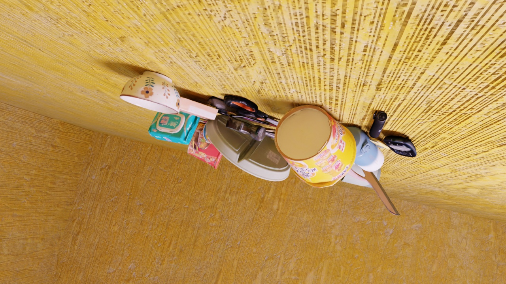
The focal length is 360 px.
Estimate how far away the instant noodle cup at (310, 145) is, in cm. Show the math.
Opposite edges: (281, 118), (347, 173)
Real size across the line of sight ≈ 15.9 cm
Apparent size = sqrt((347 - 281)^2 + (173 - 118)^2) = 86 px
Depth = focal length * real size / apparent size = 360 * 15.9 / 86 = 66.6 cm
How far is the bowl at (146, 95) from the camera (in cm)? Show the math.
Opposite edges: (124, 86), (180, 103)
Real size across the line of sight ≈ 11.3 cm
Apparent size = sqrt((180 - 124)^2 + (103 - 86)^2) = 59 px
Depth = focal length * real size / apparent size = 360 * 11.3 / 59 = 68.9 cm
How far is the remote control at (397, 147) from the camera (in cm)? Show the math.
Opposite edges: (383, 142), (415, 148)
Real size across the line of sight ≈ 6.8 cm
Apparent size = sqrt((415 - 383)^2 + (148 - 142)^2) = 33 px
Depth = focal length * real size / apparent size = 360 * 6.8 / 33 = 74.2 cm
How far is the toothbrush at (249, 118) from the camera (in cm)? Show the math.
Opposite edges: (218, 110), (275, 124)
Real size across the line of sight ≈ 14.5 cm
Apparent size = sqrt((275 - 218)^2 + (124 - 110)^2) = 59 px
Depth = focal length * real size / apparent size = 360 * 14.5 / 59 = 88.5 cm
